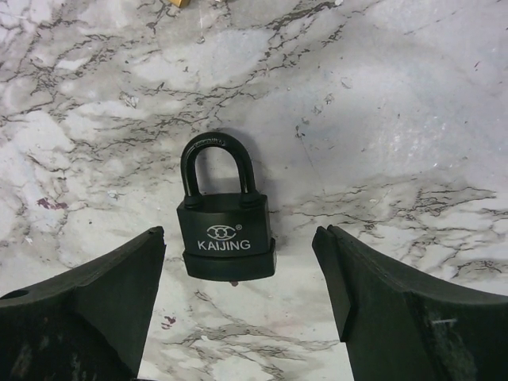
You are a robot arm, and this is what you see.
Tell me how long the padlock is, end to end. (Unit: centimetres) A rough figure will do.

9

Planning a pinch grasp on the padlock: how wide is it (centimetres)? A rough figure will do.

5

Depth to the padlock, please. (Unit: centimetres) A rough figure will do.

18

